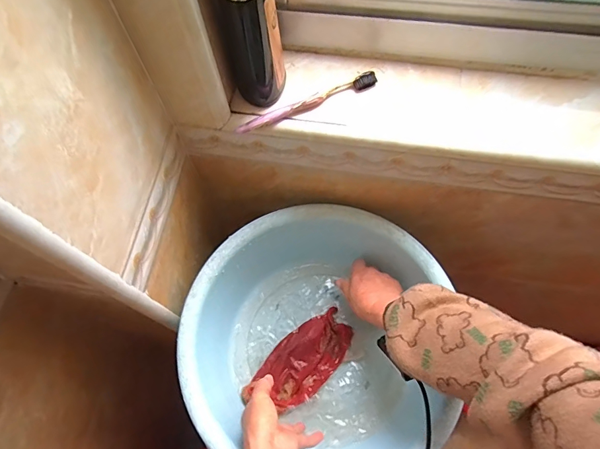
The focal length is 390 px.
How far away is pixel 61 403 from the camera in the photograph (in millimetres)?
603

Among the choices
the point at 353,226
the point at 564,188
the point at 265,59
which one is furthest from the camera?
the point at 353,226

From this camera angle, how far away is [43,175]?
29.6cm

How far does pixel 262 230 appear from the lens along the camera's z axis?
57.5cm

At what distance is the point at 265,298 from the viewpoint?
0.658m

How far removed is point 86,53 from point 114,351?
56.9 centimetres

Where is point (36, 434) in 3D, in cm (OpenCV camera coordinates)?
(-37.5, 29.9, 55.7)

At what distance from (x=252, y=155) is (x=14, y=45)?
12.15 inches

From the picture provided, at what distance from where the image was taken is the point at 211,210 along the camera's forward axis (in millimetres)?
668

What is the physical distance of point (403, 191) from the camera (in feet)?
1.814

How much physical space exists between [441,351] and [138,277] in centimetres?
34.3

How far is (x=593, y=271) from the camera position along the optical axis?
73.7 cm

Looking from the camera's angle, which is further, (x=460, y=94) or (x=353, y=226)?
(x=353, y=226)

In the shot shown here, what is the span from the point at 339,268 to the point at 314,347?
0.133 m

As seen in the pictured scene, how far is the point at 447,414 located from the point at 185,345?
0.338 metres

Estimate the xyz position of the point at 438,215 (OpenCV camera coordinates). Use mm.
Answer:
(214, -14, 606)

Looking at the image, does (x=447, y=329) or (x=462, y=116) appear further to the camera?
(x=462, y=116)

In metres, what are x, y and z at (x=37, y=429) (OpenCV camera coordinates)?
(-0.373, 0.292, 0.559)

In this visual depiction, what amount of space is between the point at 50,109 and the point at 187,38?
0.143 m

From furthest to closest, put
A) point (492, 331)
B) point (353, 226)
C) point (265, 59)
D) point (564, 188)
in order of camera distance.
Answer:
1. point (353, 226)
2. point (564, 188)
3. point (265, 59)
4. point (492, 331)

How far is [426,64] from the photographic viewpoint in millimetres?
492

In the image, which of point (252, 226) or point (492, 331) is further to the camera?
point (252, 226)

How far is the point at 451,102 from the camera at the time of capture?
1.558 feet
